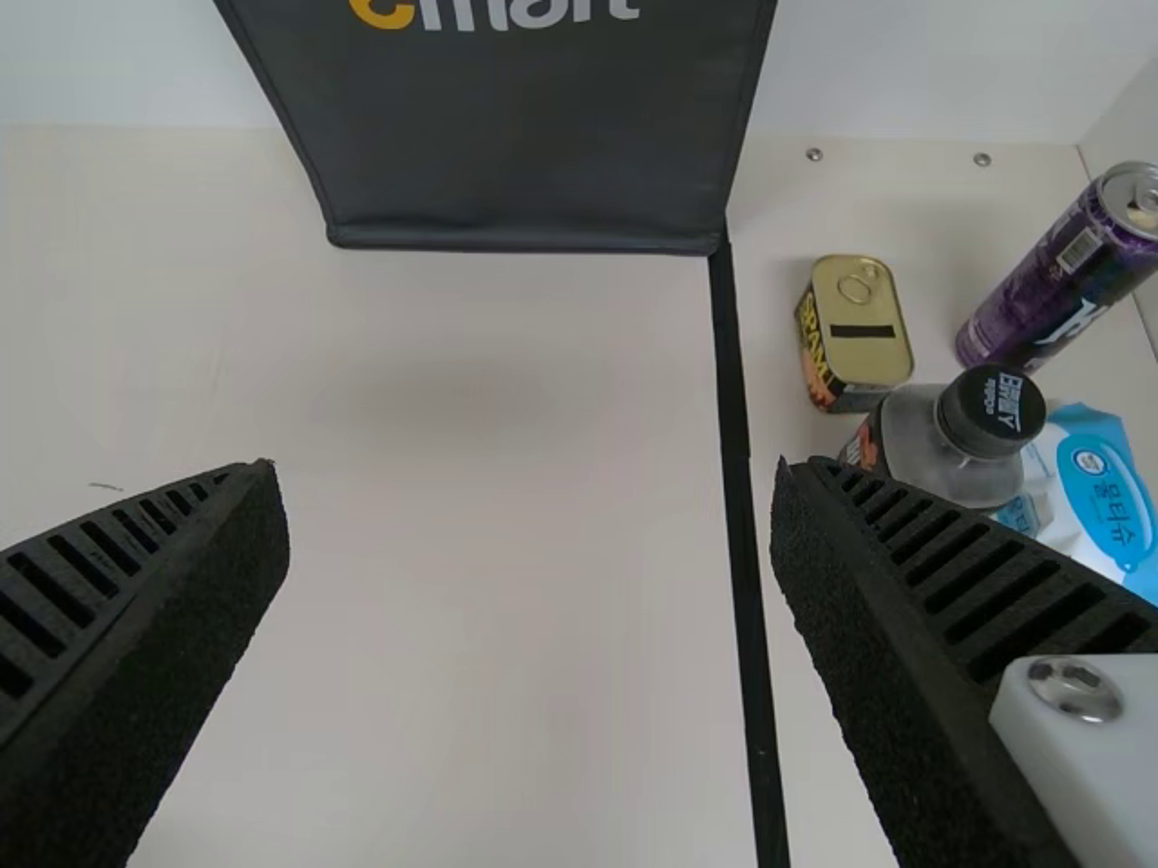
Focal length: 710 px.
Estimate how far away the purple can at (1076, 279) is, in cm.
40.8
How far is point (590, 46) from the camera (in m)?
0.40
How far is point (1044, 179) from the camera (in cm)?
60.1
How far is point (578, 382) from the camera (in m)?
0.50
